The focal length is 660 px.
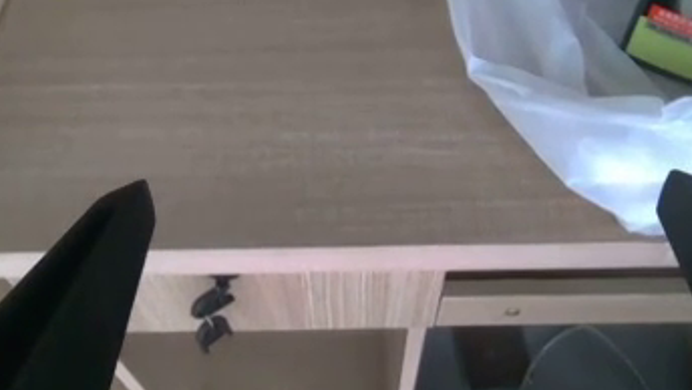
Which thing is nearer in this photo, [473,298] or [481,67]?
[481,67]

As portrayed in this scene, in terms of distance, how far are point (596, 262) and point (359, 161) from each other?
0.496 ft

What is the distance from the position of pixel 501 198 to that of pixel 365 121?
9.9cm

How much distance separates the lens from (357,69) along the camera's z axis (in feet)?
1.49

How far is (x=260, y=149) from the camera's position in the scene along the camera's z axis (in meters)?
0.41

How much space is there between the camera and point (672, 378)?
102.5cm

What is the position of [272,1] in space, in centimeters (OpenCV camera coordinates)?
(-5.5, -14.1, 49.4)

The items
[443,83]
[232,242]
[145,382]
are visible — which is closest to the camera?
[232,242]

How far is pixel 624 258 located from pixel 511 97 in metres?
0.11

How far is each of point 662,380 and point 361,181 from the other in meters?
0.84

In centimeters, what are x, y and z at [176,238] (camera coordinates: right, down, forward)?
(-9.6, 2.5, 37.4)

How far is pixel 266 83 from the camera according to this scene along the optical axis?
1.460 feet

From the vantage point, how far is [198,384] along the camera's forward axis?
2.917 feet

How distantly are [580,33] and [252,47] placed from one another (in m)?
0.23

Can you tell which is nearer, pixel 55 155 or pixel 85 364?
pixel 85 364

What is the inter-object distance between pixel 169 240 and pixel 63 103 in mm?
135

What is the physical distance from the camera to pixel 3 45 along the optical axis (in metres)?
0.47

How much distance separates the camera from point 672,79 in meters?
0.45

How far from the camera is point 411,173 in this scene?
0.40 m

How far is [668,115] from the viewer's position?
1.039 feet

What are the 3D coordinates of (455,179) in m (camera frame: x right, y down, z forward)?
(0.064, -0.008, 0.398)

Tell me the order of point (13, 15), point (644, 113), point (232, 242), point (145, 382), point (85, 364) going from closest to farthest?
point (85, 364) < point (644, 113) < point (232, 242) < point (13, 15) < point (145, 382)

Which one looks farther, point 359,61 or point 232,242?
point 359,61
